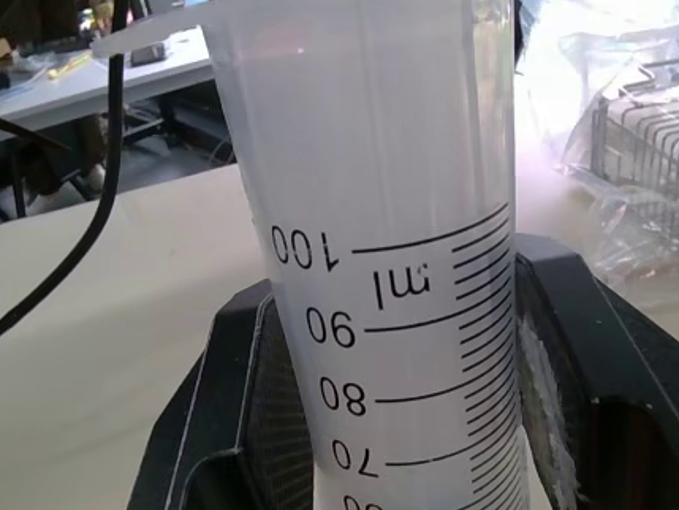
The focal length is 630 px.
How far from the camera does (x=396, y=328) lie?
0.072 meters

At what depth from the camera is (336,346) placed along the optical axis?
0.075 metres

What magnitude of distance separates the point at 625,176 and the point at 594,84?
0.094 m

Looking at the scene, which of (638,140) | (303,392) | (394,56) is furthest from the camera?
(638,140)

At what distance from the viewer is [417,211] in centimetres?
6.8

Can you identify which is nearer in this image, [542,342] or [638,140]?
[542,342]

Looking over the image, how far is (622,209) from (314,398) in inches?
13.83

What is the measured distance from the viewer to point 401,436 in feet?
0.258

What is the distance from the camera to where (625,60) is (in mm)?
450

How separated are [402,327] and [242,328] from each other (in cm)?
2.0

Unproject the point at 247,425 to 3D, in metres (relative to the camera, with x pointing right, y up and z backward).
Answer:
(-0.009, -0.017, -0.064)

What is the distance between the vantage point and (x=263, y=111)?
68 millimetres

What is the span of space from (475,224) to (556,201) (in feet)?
1.357

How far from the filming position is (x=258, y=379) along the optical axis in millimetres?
70

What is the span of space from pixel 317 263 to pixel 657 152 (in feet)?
1.250

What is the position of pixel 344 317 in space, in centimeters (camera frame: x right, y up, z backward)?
(0.1, -0.7, -7.3)

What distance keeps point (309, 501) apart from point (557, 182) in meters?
0.442

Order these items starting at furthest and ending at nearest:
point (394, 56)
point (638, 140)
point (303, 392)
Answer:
point (638, 140) > point (303, 392) > point (394, 56)

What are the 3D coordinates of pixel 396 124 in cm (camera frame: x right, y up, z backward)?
(0.6, 1.4, -6.5)

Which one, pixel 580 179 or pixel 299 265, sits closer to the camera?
pixel 299 265

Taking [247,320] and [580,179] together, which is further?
[580,179]

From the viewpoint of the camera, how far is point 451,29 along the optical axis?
6.4cm

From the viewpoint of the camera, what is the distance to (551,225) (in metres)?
0.434
